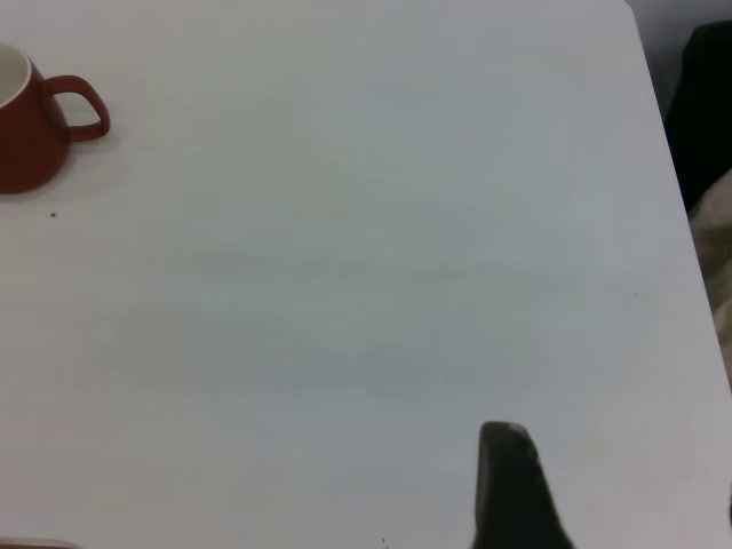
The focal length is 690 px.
Operator: Which of pixel (151,86) and the red cup at pixel (30,132) is at the greater distance from the camera?
A: pixel (151,86) B: the red cup at pixel (30,132)
Robot: A
Operator: What's the depth of pixel (286,188) in this frame?
A: 24.2 cm B: 55.9 cm C: 36.8 cm
Robot: B
Operator: between pixel (345,368) and pixel (590,105) which is further from camera
A: pixel (345,368) B: pixel (590,105)
Robot: B
Operator: Can you see whether pixel (469,495) or pixel (268,259) is farther from the camera?
A: pixel (268,259) B: pixel (469,495)
Robot: A
Operator: Could you estimate how far pixel (116,100) is from the camera?
A: 33.5 cm B: 59.0 cm
Robot: B
